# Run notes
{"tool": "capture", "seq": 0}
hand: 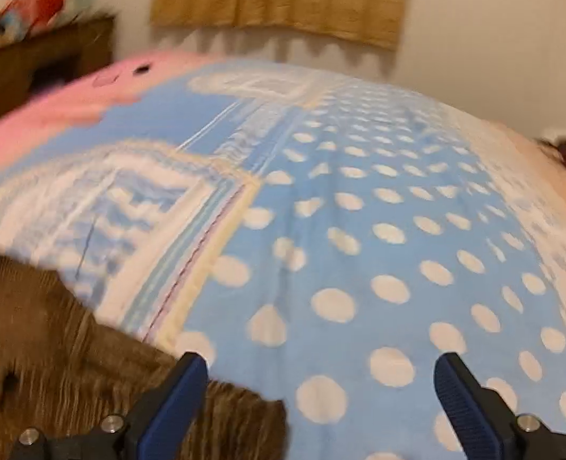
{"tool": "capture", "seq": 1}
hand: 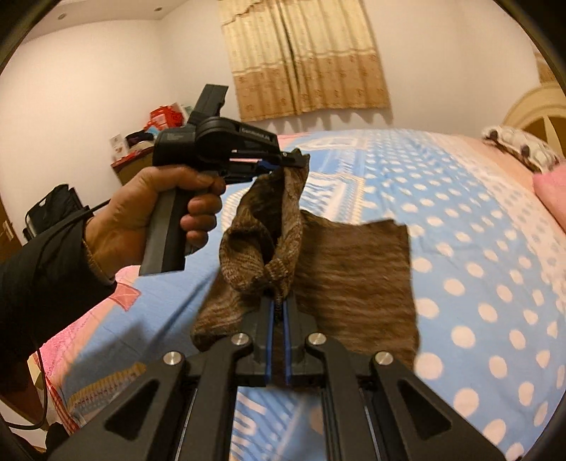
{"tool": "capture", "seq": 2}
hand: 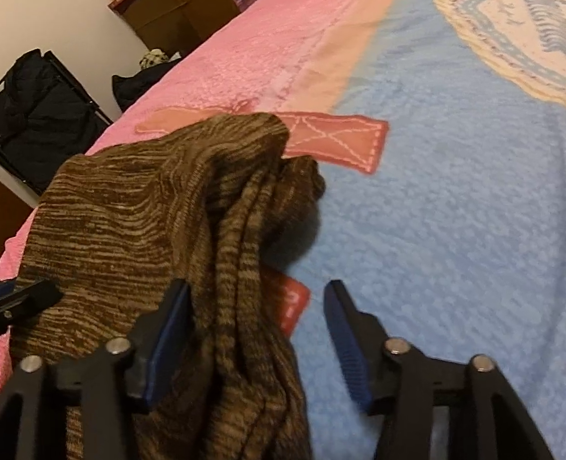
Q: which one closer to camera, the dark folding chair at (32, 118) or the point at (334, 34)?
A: the point at (334, 34)
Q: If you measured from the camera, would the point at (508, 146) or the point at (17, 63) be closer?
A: the point at (508, 146)
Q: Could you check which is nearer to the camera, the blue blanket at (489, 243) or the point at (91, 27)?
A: the blue blanket at (489, 243)
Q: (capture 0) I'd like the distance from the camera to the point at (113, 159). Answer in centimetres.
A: 36.6 cm
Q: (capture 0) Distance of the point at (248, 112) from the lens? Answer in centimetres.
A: 53.7 cm
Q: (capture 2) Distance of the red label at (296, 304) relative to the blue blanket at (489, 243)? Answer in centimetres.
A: 8.3 cm
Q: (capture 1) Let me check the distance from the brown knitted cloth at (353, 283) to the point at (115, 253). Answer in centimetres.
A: 24.8 cm
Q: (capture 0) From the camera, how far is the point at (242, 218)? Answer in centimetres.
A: 29.3 cm
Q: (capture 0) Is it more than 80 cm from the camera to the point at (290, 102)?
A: no
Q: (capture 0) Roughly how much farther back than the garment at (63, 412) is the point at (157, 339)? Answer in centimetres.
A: 6.1 cm
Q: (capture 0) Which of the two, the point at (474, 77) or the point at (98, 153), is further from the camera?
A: the point at (474, 77)
